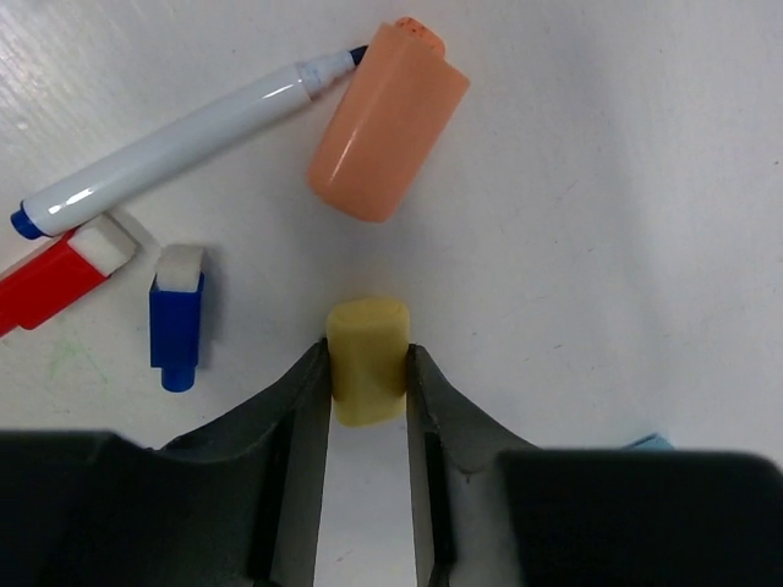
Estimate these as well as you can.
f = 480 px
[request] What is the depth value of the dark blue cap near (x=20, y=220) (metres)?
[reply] Roughly 0.10m.
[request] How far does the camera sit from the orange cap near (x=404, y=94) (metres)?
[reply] The orange cap near (x=404, y=94) sits about 0.10m away.
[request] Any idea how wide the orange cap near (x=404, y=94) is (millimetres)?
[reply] Approximately 22mm.
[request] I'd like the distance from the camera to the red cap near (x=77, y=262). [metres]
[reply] The red cap near (x=77, y=262) sits about 0.11m away.
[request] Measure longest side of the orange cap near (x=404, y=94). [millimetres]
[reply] Somewhere around 44mm.
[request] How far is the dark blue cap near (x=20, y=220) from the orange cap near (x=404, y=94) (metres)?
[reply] ~0.09m
